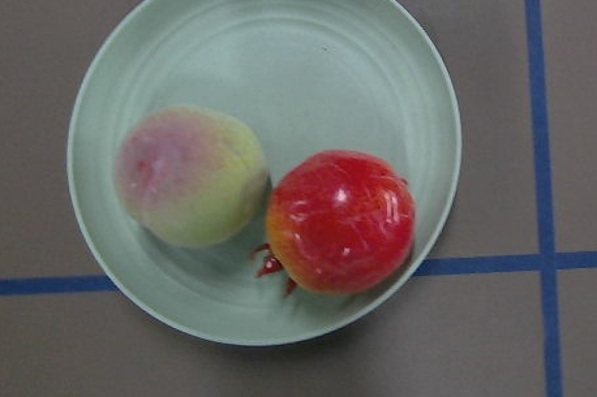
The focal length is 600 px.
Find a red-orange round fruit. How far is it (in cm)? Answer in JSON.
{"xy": [342, 211], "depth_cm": 29.7}
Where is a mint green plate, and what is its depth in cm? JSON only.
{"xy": [287, 44], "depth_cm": 38.0}
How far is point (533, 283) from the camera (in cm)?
36.8
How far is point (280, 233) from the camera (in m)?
0.30
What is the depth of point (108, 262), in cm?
34.5
